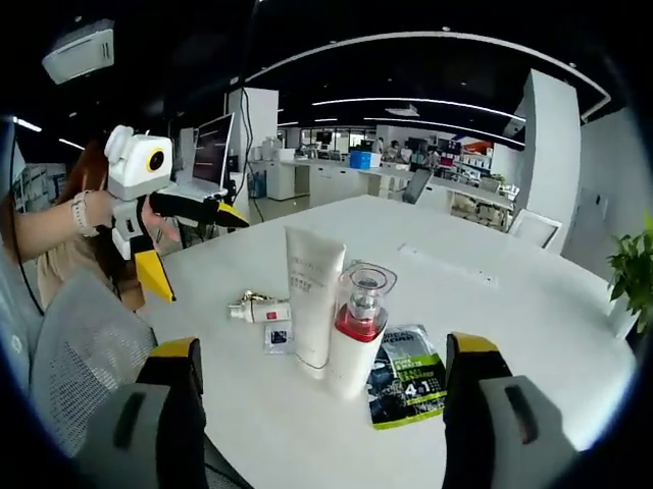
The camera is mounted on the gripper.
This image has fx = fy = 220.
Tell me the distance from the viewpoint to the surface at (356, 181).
That's 266.5 centimetres.
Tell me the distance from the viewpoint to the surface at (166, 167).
That's 19.0 centimetres.
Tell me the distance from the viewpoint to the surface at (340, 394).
That's 20.2 centimetres.
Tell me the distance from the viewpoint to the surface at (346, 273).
That's 15.7 centimetres.
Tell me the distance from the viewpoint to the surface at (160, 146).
That's 16.1 centimetres.
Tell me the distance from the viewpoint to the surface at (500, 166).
That's 367.6 centimetres.
